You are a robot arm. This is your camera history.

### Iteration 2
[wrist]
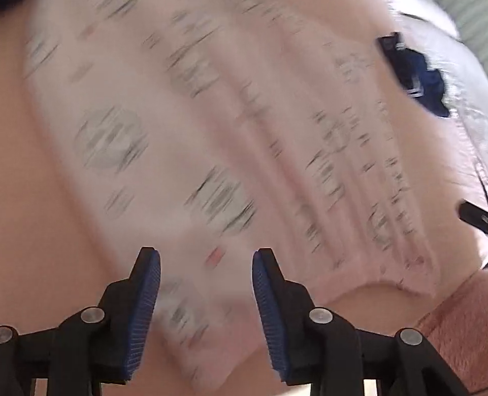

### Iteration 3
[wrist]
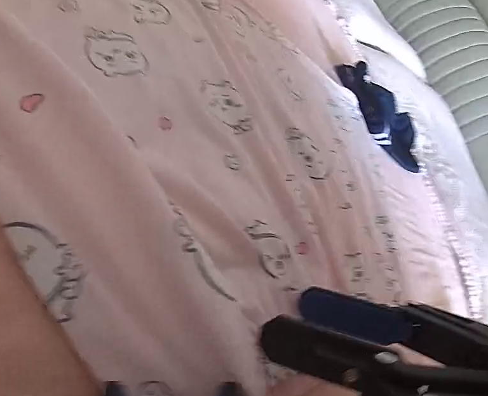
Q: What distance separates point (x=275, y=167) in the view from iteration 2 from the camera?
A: Around 23.5 centimetres.
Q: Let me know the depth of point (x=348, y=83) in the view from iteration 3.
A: Around 49.9 centimetres.
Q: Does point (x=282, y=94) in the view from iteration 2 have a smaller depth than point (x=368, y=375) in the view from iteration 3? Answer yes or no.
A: No.
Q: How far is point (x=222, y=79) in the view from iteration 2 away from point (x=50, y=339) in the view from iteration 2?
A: Around 22.1 centimetres.
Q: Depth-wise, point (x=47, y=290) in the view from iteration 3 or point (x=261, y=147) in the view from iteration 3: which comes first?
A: Point (x=47, y=290) in the view from iteration 3.
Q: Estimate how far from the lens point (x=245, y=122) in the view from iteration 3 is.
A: Around 24.2 centimetres.
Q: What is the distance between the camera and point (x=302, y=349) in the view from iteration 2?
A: Around 6.8 centimetres.
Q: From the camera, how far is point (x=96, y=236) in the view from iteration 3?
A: Around 12.0 centimetres.
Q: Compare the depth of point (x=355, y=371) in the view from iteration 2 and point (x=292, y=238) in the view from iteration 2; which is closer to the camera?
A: Point (x=355, y=371) in the view from iteration 2.
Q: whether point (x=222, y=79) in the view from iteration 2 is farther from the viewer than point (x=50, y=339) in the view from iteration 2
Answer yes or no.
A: Yes.
